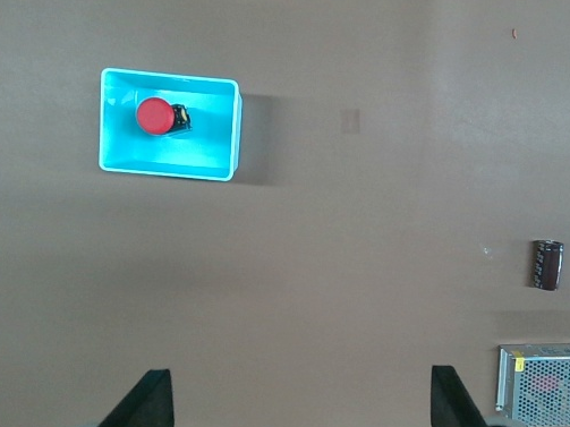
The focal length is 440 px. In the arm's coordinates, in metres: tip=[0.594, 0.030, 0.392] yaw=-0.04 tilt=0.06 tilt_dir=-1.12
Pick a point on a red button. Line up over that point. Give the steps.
Red button: at (155, 116)
Spot straight below the gripper: (314, 216)
Offset right in the image ≈ -0.164 m
Offset up in the image ≈ 0.123 m
Image right, in the arm's axes = (cos(yaw), sin(yaw)) = (cos(-0.04), sin(-0.04)) = (0.999, -0.040)
Image up, in the arm's axes = (-sin(yaw), cos(yaw)) = (0.040, 0.999)
Move = offset right × image right + offset up × image up = -0.164 × (0.999, -0.040) + 0.123 × (0.040, 0.999) = (-0.159, 0.129) m
Target = tip + move = (0.594, 0.030) + (-0.159, 0.129) = (0.435, 0.159) m
Length of the move = √((-0.159)² + 0.129²) = 0.205 m
Already lined up (within 0.02 m)? 0.205 ≥ 0.02, so no
